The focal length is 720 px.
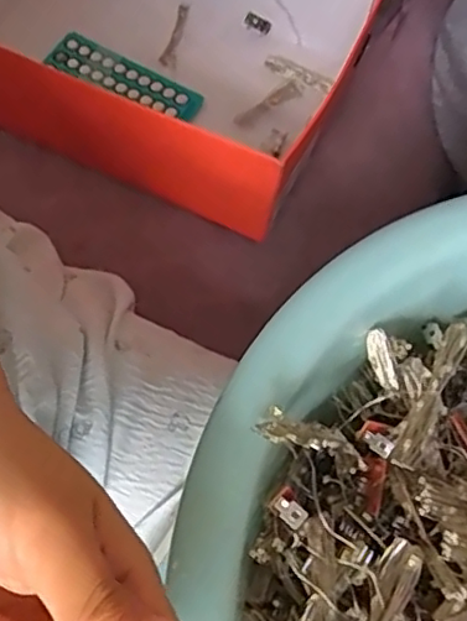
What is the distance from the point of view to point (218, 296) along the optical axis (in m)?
0.528

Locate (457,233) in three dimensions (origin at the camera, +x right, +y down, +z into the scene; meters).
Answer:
(0.094, -0.032, 0.308)

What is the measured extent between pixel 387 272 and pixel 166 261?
10.12 inches

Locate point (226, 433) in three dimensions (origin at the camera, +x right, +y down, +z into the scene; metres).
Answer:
(-0.003, 0.044, 0.256)

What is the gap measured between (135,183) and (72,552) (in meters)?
0.387

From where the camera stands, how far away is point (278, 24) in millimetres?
595

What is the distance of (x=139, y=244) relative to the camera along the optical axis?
1.743ft

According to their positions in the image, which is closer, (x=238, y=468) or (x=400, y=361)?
(x=238, y=468)

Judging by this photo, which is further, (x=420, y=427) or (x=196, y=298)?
(x=196, y=298)

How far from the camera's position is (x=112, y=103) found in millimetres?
458

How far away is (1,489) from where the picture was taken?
0.182 m

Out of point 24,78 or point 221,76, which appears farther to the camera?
point 221,76

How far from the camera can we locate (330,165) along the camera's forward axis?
58.4cm

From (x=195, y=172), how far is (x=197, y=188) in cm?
1.8

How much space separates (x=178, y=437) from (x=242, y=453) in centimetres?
14.2

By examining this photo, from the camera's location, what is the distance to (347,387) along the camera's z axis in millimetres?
319

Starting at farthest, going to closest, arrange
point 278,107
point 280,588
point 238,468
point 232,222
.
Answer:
point 278,107
point 232,222
point 280,588
point 238,468

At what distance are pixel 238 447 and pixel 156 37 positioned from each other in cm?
48.3

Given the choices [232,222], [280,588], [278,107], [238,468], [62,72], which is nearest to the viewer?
[238,468]

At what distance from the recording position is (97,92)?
456 millimetres

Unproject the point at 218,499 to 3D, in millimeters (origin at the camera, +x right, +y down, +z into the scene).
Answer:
(-5, 65, 247)

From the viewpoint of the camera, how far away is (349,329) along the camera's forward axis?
12.07 inches

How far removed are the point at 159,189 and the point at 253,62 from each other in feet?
0.497
